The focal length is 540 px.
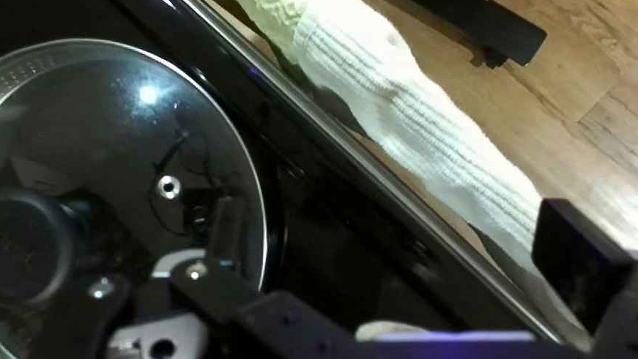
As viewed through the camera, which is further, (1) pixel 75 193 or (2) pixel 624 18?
(2) pixel 624 18

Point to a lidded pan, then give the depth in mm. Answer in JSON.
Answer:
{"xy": [114, 146], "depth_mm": 276}

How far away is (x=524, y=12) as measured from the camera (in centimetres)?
117.6

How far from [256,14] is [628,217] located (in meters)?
1.082

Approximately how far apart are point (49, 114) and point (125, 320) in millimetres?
221

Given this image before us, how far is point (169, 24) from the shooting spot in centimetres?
30.5

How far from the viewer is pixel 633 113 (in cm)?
116.4

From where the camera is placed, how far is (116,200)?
276 mm

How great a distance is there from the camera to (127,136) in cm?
27.5

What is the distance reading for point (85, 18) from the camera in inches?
12.16

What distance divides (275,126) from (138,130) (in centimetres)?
7.4

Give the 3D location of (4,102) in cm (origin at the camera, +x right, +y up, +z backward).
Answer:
(-17.2, 4.2, -28.6)

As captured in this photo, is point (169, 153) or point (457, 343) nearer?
point (457, 343)

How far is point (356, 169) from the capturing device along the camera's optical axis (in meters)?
0.296

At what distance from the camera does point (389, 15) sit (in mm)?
1207

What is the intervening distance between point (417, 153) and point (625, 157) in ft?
3.239

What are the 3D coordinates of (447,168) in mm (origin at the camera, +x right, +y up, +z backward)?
(85, 7, -362)

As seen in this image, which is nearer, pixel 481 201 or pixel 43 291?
pixel 43 291
